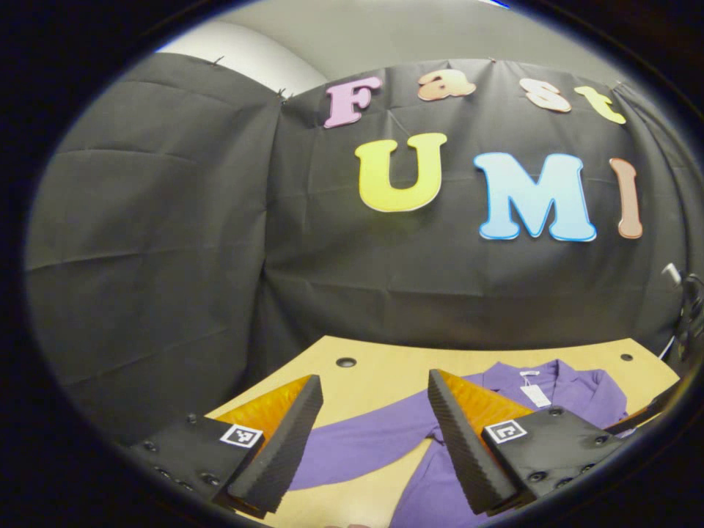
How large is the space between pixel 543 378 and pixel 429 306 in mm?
453

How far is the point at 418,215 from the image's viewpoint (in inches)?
30.04

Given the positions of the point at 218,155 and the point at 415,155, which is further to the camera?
the point at 218,155

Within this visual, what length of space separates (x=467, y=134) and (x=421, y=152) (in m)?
0.206

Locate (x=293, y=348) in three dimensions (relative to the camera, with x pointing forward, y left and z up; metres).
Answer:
(1.090, 0.301, -0.481)

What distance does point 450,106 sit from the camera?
715 mm

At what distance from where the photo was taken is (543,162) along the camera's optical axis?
0.530m

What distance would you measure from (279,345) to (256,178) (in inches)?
40.98

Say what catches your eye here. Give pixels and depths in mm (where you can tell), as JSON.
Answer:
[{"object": "jacket", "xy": [562, 389]}, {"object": "table", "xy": [379, 373], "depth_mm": 539}, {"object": "outstretched sleeve", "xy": [372, 440], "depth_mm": 295}]

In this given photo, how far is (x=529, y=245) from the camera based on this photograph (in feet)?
1.844

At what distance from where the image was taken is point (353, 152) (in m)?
0.944

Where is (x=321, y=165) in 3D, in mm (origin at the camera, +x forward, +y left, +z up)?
(1029, 154, 534)

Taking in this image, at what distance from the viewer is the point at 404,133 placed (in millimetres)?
823

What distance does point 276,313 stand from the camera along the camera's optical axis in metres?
1.115

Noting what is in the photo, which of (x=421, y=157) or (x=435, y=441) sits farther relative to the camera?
(x=421, y=157)

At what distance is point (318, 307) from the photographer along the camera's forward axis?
37.98 inches

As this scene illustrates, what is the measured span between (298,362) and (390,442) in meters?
0.386

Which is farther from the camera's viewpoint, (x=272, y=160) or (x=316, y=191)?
(x=272, y=160)
